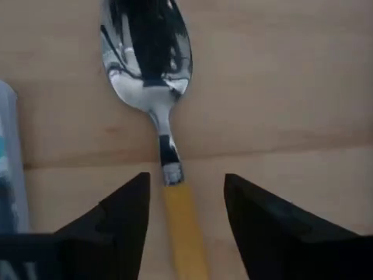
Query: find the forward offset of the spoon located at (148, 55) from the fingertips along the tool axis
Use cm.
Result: Approx. 2.8 cm.
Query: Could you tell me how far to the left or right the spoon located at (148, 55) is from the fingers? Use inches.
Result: 0.8 in left.
